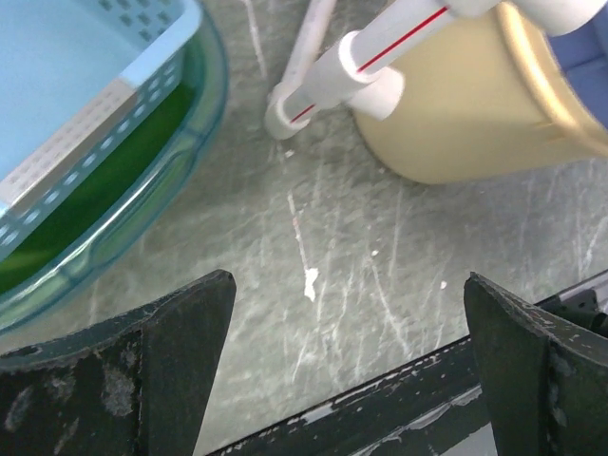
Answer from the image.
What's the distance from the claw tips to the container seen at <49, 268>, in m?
0.157 meters
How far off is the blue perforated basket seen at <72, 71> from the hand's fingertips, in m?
0.261 meters
